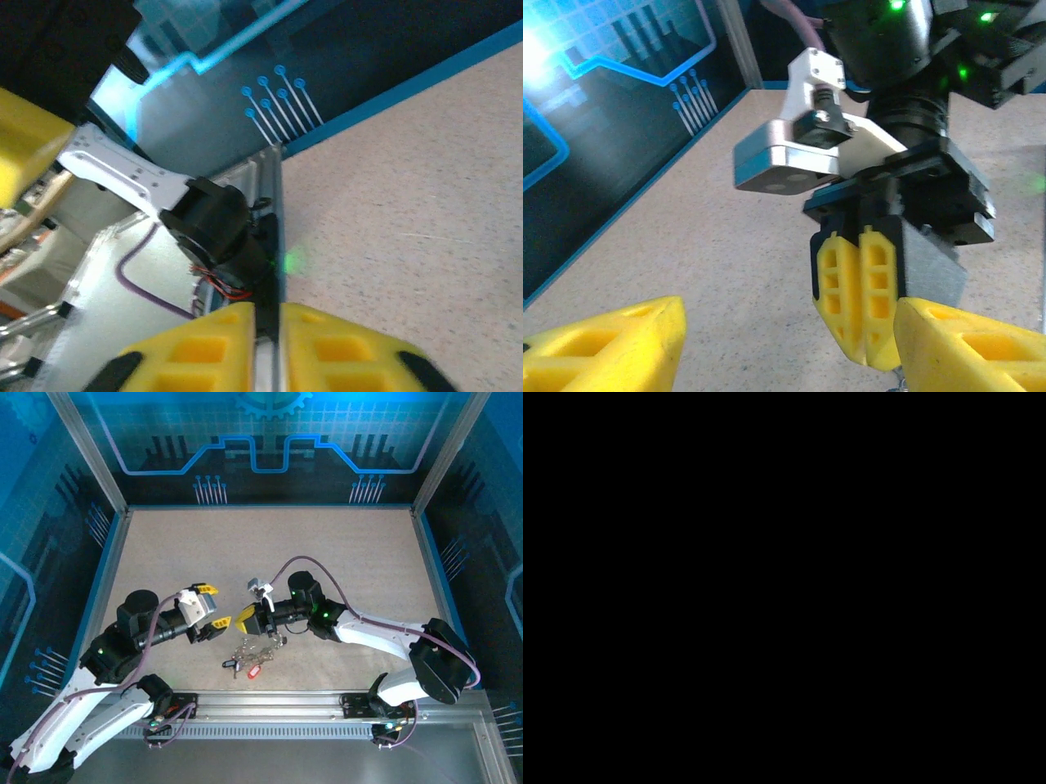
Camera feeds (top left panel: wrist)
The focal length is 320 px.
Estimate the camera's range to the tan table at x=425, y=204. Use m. 0.359 m
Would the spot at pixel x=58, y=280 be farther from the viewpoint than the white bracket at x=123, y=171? Yes
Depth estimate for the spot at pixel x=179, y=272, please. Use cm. 54.1 cm
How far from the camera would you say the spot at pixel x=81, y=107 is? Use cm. 13.6 cm
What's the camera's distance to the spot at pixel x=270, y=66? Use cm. 57.4 cm
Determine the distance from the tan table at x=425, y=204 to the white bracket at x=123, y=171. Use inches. 13.4 in
